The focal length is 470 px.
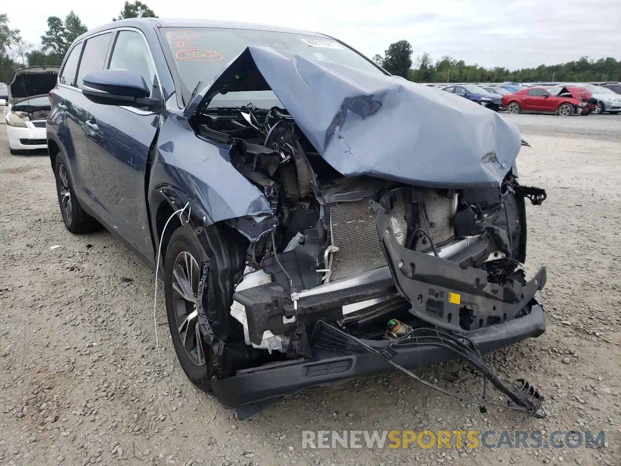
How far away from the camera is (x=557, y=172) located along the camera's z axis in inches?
305

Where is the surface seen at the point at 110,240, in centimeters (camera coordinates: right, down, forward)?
(-211, 8, 491)

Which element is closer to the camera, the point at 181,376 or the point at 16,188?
the point at 181,376

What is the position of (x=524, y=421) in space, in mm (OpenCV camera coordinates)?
(1054, 929, 2299)

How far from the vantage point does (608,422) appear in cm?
226

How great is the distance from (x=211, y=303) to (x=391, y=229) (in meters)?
0.87

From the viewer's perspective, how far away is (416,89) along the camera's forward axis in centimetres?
235

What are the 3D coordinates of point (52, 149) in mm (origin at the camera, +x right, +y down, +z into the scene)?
(-2797, -907, 5055)

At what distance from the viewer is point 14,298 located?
11.9ft

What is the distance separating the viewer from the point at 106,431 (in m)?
2.30

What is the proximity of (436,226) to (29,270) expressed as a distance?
143 inches

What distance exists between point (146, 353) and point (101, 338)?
40cm

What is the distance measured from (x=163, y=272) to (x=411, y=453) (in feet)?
5.44

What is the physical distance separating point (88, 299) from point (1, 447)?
4.99 feet

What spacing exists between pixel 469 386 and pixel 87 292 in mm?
2940

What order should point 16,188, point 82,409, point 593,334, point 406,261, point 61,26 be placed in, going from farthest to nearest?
point 61,26 > point 16,188 > point 593,334 > point 82,409 > point 406,261

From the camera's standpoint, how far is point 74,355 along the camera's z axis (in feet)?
9.57

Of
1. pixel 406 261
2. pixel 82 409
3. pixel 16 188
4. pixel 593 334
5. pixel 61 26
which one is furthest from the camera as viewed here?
pixel 61 26

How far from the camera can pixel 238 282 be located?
2.10 metres

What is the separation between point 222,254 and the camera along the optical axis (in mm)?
2111

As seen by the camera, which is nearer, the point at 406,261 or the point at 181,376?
the point at 406,261

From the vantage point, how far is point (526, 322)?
2389 mm

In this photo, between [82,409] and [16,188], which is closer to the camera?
[82,409]
